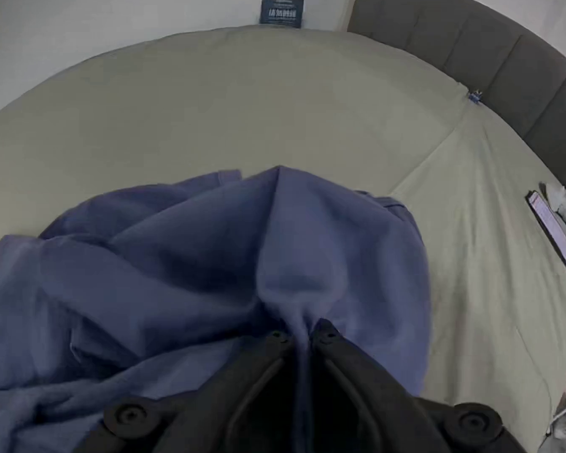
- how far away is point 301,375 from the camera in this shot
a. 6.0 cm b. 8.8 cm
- b. 8.8 cm
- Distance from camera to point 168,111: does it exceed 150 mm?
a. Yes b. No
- a. Yes
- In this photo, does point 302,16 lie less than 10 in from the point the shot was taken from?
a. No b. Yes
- a. No
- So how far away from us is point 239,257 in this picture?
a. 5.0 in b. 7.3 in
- a. 5.0 in
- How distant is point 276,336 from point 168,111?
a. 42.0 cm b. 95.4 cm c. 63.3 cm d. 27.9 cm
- d. 27.9 cm
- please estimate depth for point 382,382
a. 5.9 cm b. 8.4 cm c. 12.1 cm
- a. 5.9 cm
